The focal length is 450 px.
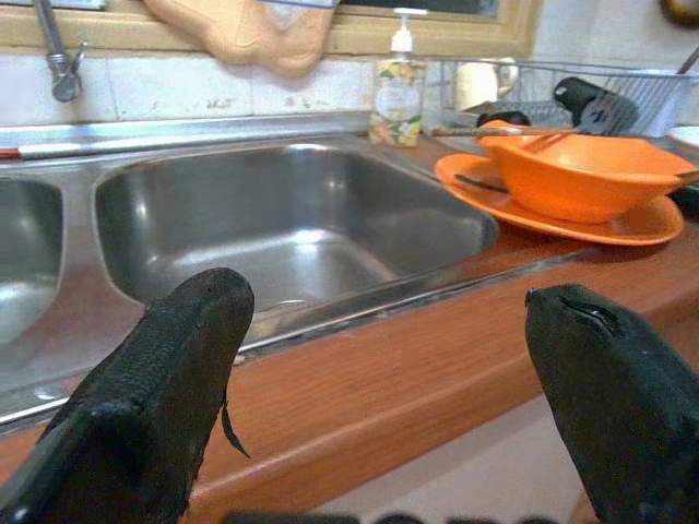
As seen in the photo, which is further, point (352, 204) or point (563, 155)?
point (352, 204)

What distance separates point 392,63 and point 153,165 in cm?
34.5

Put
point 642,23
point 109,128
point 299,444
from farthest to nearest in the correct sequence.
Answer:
point 642,23 > point 109,128 > point 299,444

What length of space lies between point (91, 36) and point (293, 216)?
0.34m

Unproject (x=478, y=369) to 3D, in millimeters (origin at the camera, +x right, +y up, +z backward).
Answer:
(65, -54, -227)

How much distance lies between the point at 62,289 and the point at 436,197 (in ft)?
1.21

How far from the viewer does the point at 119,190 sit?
49.5 cm

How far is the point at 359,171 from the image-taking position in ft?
2.01

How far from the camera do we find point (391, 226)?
58.6cm

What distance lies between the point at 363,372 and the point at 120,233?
1.256ft

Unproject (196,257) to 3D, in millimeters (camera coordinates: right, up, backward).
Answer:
(-211, 9, -593)

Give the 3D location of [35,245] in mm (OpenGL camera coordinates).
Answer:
(-358, 22, -494)

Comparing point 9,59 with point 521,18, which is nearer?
point 9,59

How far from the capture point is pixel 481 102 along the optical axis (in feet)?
2.31

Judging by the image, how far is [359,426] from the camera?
0.19 meters

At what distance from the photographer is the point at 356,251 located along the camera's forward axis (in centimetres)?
64.4

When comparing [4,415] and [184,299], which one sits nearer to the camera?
[184,299]

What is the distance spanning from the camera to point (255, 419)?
0.19 m

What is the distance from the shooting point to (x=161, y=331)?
7.1 centimetres

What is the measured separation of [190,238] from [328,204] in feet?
0.65

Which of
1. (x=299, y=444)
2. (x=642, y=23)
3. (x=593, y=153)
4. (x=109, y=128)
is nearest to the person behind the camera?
(x=299, y=444)

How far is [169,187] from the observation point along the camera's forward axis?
0.55 metres

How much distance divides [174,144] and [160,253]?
150 mm
